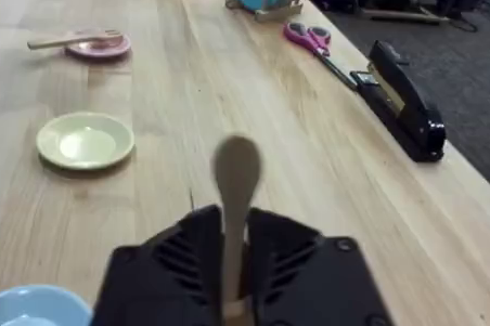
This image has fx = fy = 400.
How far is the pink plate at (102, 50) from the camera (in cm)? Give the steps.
Actual size ≈ 7.1 cm
Edge pixels: (74, 54), (130, 43)
Apparent size = √((130 - 74)² + (54 - 43)²) = 57 px
Depth = focal length × actual size / apparent size = 400 × 7.1 / 57 = 49.8 cm
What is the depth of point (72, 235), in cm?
27.4
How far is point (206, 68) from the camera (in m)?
0.499
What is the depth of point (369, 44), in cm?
321.0
